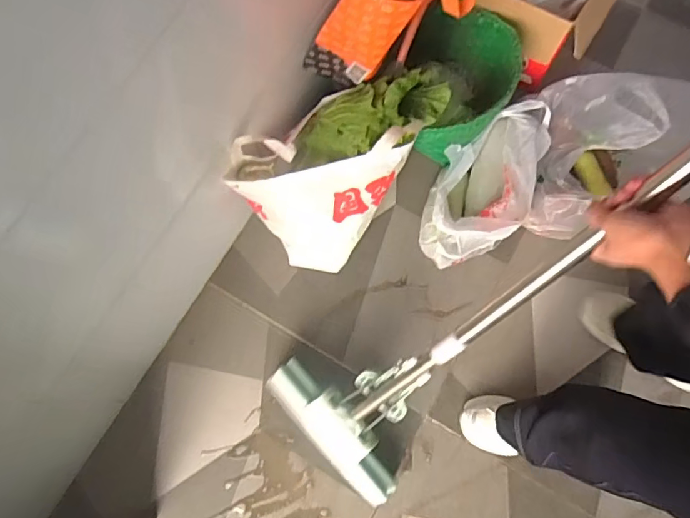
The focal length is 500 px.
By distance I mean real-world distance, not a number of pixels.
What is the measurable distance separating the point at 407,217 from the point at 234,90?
49.5cm

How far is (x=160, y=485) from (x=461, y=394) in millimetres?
698

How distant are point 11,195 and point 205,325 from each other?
487mm

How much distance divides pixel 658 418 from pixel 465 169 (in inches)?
26.00

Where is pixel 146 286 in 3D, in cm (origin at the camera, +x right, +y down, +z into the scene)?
(-44.6, 6.1, 112.1)

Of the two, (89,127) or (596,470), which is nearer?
(596,470)

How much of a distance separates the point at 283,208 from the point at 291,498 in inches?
24.66

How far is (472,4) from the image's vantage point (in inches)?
34.71

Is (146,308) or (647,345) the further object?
(146,308)

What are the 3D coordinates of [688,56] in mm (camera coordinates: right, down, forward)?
(992, -584, 1450)

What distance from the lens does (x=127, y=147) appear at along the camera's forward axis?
111.1 cm

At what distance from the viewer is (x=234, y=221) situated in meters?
1.198

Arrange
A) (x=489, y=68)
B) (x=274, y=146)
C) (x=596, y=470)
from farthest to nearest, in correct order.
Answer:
(x=489, y=68) → (x=274, y=146) → (x=596, y=470)

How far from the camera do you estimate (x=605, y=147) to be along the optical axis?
1108 millimetres

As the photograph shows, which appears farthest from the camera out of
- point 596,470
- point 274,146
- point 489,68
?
point 489,68

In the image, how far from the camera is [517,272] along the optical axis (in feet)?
3.835

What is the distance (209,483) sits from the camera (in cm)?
110.2

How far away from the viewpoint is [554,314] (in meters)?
1.135

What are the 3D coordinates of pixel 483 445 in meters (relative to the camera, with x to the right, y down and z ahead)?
(0.300, 0.404, 1.084)

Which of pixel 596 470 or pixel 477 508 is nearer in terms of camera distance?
pixel 596 470

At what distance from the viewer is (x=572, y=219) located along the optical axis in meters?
1.138

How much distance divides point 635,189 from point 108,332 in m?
1.025

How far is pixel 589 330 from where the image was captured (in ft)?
3.678
